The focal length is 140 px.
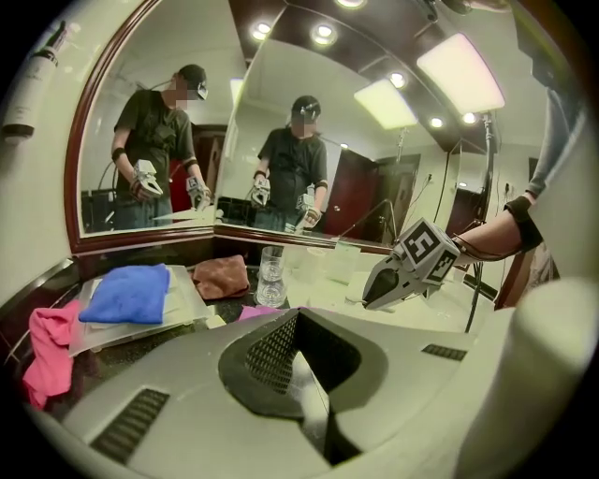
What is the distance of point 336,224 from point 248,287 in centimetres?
193.4

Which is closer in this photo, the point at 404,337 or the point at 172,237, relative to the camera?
the point at 404,337

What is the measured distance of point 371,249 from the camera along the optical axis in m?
0.596

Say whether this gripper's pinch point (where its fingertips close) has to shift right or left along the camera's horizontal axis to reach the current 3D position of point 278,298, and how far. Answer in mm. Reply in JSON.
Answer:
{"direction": "left", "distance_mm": 55}

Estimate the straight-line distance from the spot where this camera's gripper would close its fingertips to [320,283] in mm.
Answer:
390

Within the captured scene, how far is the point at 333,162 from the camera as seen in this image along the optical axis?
1861 mm

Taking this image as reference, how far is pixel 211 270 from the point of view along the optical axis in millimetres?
344

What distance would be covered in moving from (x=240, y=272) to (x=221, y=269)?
0.175ft

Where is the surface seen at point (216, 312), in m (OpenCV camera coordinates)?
(-0.173, 0.162, 0.257)

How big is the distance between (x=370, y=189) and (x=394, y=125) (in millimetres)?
1348

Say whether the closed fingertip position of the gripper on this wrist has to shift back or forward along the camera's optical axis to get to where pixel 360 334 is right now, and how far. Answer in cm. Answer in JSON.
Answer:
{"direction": "back", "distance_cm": 5.3}

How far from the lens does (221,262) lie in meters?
0.384

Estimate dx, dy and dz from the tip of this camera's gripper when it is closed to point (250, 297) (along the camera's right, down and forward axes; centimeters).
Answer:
(-12.7, 10.0, 22.1)

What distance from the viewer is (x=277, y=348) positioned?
0.069 m

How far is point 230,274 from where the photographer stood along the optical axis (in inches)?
13.53

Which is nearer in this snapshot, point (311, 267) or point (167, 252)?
point (167, 252)

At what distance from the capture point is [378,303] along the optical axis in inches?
9.09

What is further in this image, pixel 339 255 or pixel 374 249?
pixel 374 249

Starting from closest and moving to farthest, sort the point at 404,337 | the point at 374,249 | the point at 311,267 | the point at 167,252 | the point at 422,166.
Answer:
the point at 404,337 < the point at 167,252 < the point at 311,267 < the point at 374,249 < the point at 422,166

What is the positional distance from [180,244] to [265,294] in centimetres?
27.2

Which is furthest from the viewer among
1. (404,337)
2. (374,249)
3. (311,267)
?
(374,249)

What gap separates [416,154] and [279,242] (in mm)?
2008

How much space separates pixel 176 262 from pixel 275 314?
1.336ft

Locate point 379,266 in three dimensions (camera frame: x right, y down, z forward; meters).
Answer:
(0.174, 0.061, 0.273)

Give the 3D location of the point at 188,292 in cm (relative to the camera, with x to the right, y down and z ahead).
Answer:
(-22.9, 11.6, 24.3)

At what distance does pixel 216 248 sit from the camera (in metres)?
0.421

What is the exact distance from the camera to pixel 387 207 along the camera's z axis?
36.45 inches
